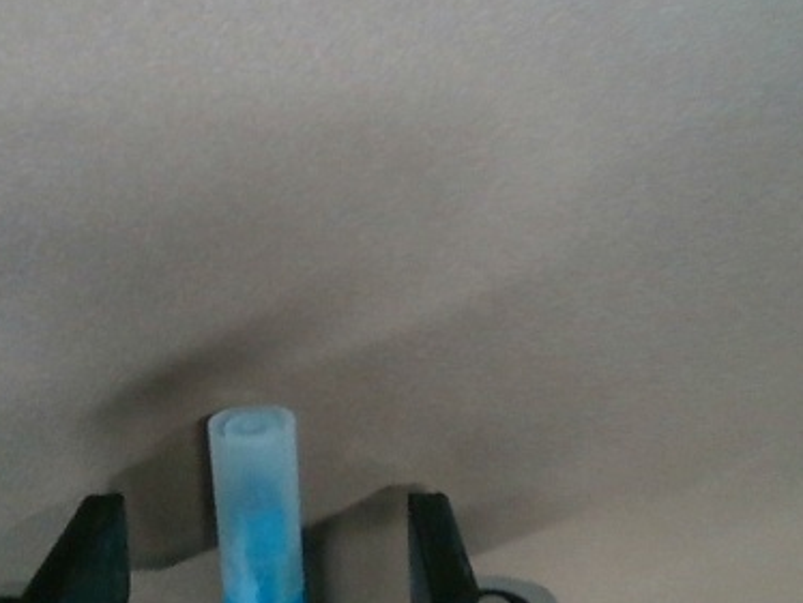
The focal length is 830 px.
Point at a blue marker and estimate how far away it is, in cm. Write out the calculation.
Position in the image: (252, 436)
Edges: (222, 577), (301, 573)
Apparent span = sqrt((301 - 222)^2 + (577 - 573)^2) = 79 px
Physical span ≈ 1.5 cm
Depth = focal length * physical span / apparent span = 830 * 1.5 / 79 = 15.8 cm
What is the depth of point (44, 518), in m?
0.159
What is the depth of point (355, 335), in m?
0.152
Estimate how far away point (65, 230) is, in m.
0.146
